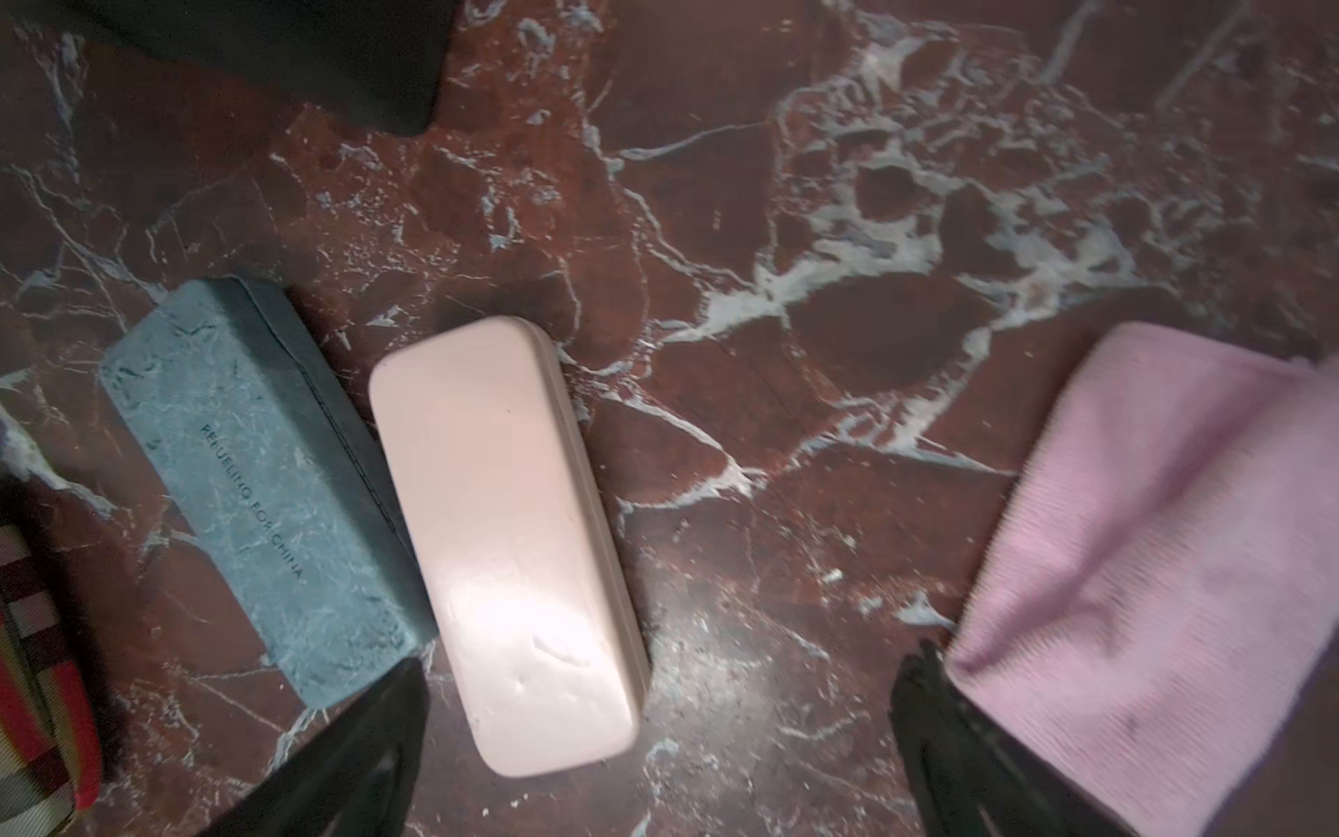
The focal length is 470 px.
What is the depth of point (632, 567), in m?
0.206
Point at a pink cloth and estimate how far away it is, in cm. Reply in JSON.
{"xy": [1151, 617], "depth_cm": 15.1}
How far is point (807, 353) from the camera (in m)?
0.192
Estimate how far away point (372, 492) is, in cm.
19.7
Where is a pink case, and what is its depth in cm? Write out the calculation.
Pixel: (481, 437)
Edge pixels: (448, 332), (580, 764)
Size in the image = sqrt((580 - 448)^2 + (764 - 332)^2) = 452 px
Physical size ≈ 16.4 cm
Depth = focal length * physical size / size in the image = 470 * 16.4 / 452 = 17.1 cm
